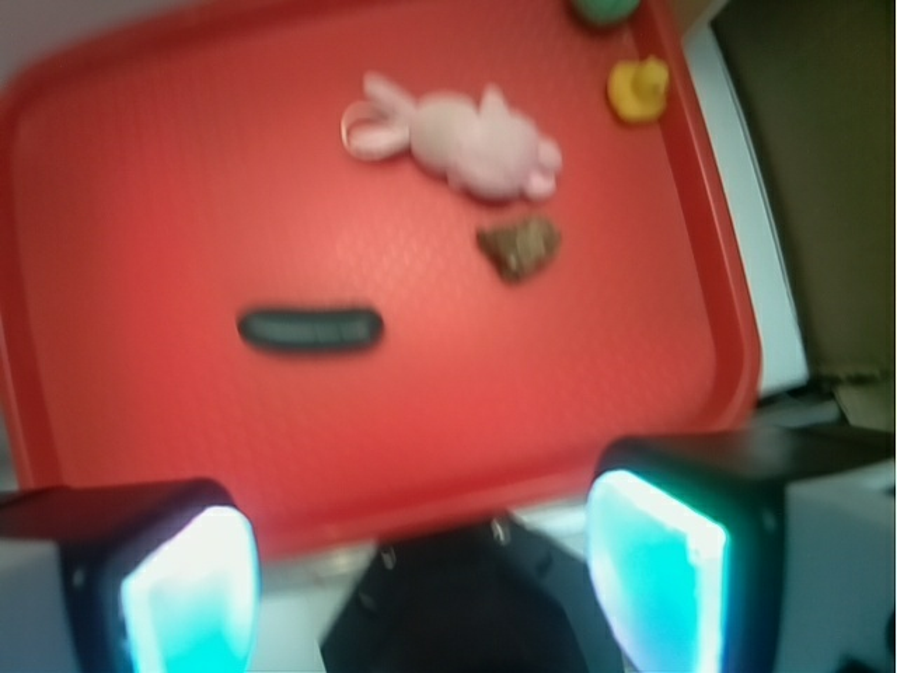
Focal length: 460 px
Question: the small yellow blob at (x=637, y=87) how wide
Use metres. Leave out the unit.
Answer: 0.031

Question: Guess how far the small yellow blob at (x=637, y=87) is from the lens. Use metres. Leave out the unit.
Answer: 0.240

